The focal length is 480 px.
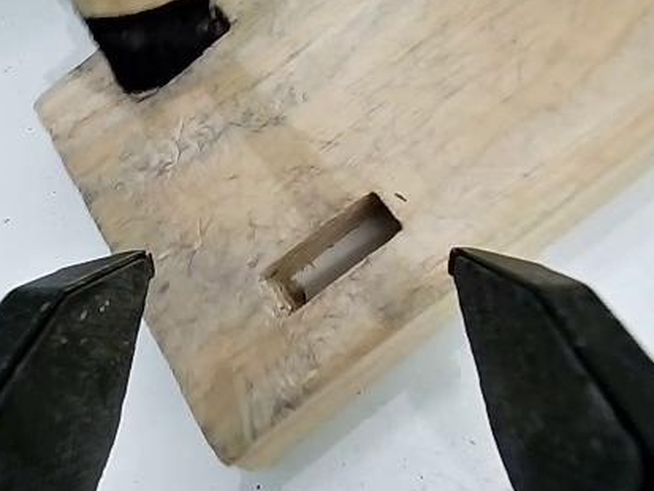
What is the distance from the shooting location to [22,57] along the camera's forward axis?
20.6 cm

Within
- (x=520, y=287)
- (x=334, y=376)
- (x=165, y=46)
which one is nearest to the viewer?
(x=520, y=287)

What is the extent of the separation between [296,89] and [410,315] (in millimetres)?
74

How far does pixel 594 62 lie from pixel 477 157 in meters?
0.037

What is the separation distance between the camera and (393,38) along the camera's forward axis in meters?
0.138

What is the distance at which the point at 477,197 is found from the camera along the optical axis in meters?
0.119

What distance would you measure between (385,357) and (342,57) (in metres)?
0.086

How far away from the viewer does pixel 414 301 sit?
4.53 inches

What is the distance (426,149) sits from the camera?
0.126m

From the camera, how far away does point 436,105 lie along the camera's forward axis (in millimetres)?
129

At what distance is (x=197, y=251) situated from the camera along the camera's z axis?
0.428ft

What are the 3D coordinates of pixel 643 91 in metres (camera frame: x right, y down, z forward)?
(0.075, -0.037, 0.118)

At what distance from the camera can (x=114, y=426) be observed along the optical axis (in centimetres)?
8.2

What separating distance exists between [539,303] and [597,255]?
7.2 centimetres

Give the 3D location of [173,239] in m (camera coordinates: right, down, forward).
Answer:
(-0.043, -0.002, 0.133)

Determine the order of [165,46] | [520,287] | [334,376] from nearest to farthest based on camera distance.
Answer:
[520,287], [334,376], [165,46]

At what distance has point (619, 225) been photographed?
0.130 meters

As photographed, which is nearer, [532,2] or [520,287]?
[520,287]

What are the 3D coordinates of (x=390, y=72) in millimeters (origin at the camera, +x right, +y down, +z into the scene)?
(18, -49, 135)

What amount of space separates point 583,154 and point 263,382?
9.4cm

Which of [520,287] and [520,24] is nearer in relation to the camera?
[520,287]

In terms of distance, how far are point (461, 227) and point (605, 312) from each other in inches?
2.06

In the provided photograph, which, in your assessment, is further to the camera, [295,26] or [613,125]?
[295,26]
